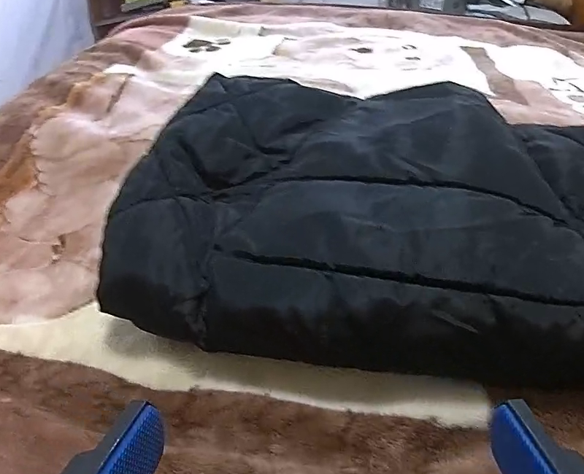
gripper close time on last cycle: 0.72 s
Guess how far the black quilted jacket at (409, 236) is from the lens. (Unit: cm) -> around 29.0 centimetres
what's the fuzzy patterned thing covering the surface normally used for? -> keeping warm in bed
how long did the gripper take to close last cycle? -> The gripper took 0.72 s to close.
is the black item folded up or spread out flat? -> folded up
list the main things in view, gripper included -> black quilted item, patterned plush blanket, two blue gripper fingers
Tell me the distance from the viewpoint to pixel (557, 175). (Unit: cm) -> around 33.8 centimetres
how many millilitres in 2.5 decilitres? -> 250 ml
